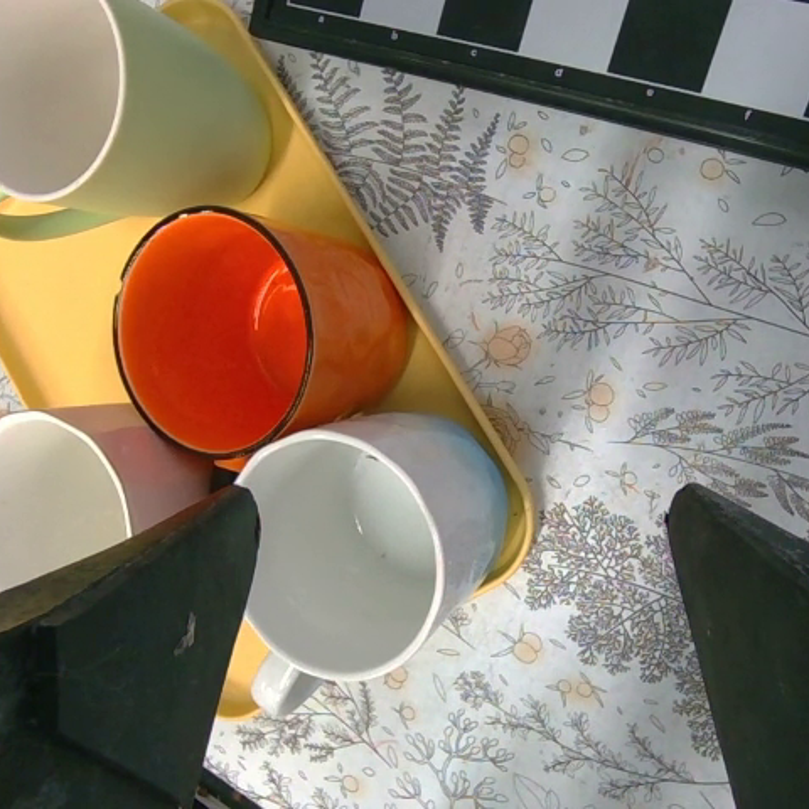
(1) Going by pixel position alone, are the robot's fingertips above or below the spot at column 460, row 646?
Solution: Above
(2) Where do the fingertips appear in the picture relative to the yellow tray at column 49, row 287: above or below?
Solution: Below
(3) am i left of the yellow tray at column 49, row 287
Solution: No
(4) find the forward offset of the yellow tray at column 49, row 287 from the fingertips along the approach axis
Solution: 22.1 cm
